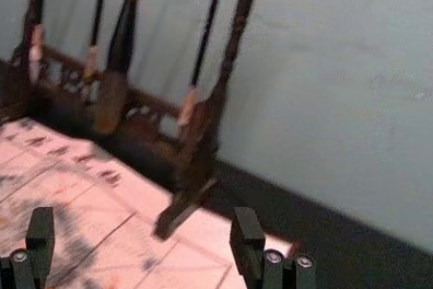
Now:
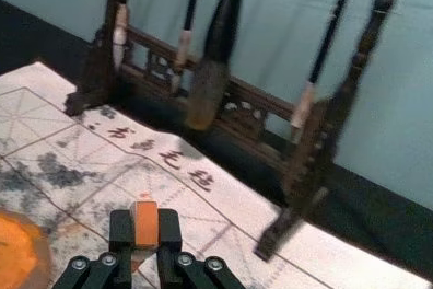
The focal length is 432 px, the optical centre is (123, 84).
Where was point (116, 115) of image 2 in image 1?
[34, 126]
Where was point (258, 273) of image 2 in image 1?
[157, 249]
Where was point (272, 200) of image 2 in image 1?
[168, 189]
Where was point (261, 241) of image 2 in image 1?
[158, 223]
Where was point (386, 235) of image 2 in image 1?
[261, 215]
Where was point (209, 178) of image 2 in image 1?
[117, 176]
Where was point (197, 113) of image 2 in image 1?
[103, 119]
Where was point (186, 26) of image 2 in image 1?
[92, 44]
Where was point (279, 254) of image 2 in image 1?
[173, 233]
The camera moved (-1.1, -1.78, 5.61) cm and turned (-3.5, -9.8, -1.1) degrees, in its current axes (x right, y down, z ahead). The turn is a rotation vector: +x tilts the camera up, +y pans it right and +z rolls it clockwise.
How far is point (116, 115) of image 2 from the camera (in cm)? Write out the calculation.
Match in image 1: (34, 126)
Lens distortion: small
Without the rotation = (34, 126) rotated by (3.5, 9.8, 1.1) degrees = (109, 98)
Disparity in y = 98 - 115 = -17 px
Pixels from centre = 98 - 84 = 14 px
Depth = (focal length × move down - pixels from centre × move ahead) / disparity = (432 × (-1.78) - 14 × 5.61) / (-17) = (-768.96 - 78.54) / (-17) = -847.5 / (-17) = 49.9 cm
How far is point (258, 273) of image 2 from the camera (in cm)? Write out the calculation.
Match in image 1: (157, 249)
Lens distortion: small
Without the rotation = (157, 249) rotated by (3.5, 9.8, 1.1) degrees = (229, 225)
Disparity in y = 225 - 273 = -48 px
Pixels from centre = 225 - 84 = 141 px
Depth = (focal length × move down - pixels from centre × move ahead) / disparity = (432 × (-1.78) - 141 × 5.61) / (-48) = (-768.96 - 791.01) / (-48) = -1559.97 / (-48) = 32.5 cm
